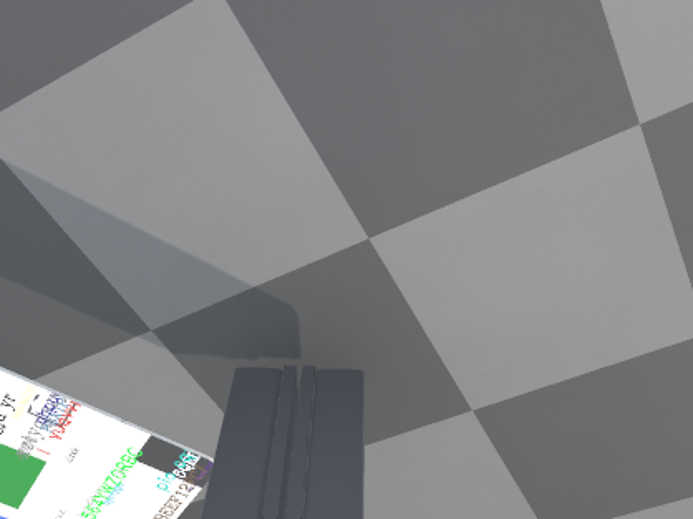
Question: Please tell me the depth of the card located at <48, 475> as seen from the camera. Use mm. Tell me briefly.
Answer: Roughly 145 millimeters from the viewpoint.

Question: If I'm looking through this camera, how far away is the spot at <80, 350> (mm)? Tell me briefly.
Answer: 126 millimeters or so.

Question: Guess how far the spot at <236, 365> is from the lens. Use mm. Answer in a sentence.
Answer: Its depth is about 126 millimeters.

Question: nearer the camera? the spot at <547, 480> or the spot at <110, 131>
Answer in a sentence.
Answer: It's the spot at <110, 131>.

